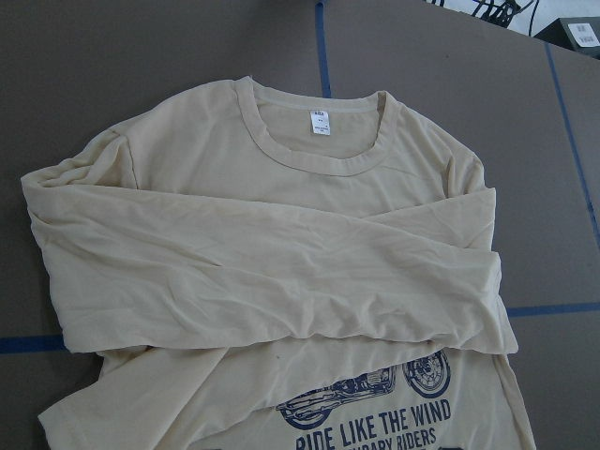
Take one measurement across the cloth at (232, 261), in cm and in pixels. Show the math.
Physical span ≈ 39.6 cm
Endpoints: (44, 262), (499, 261)
Apparent span = √((499 - 44)² + (262 - 261)²) = 455 px
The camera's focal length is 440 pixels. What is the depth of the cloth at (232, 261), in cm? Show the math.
Depth = focal length × physical span / apparent span = 440 × 39.6 / 455 = 38.3 cm
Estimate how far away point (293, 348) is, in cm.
35.0
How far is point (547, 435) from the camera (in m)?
0.445
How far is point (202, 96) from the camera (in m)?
0.383
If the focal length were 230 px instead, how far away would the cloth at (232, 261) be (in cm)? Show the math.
Depth = focal length × physical span / apparent span = 230 × 39.6 / 455 = 20.0 cm
